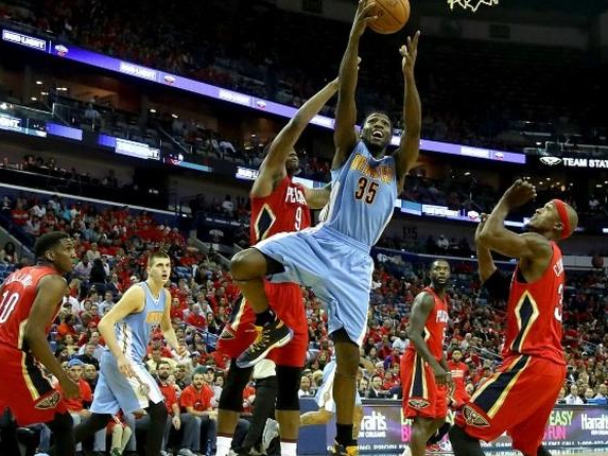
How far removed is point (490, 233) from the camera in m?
5.91

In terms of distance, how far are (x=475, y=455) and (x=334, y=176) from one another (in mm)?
2025

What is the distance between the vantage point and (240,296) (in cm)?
669

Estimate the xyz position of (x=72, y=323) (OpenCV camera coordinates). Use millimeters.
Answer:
(-4199, 1743, 15587)

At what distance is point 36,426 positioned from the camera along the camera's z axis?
1043cm

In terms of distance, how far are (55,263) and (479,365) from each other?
61.4 ft

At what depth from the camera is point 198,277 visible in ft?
77.3

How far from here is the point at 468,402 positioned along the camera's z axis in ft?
18.8

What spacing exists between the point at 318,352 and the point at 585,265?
28011 millimetres

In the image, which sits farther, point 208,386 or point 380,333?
point 380,333

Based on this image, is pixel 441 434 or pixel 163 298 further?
pixel 441 434

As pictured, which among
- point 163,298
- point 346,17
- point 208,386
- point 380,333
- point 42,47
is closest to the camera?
point 163,298

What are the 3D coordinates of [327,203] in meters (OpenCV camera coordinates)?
(0.17, -0.19, 6.43)

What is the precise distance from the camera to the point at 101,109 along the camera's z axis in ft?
98.6

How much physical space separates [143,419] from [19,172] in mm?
17418

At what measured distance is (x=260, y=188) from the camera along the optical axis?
6.59m

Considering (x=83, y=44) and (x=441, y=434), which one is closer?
(x=441, y=434)

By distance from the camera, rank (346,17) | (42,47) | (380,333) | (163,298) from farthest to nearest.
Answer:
1. (346,17)
2. (42,47)
3. (380,333)
4. (163,298)

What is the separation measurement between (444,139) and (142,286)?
34744 mm

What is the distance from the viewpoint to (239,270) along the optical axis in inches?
203

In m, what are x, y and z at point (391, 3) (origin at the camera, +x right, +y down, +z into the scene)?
(0.59, -1.53, 5.91)

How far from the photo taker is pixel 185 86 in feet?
105

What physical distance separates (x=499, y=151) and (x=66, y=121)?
22255mm
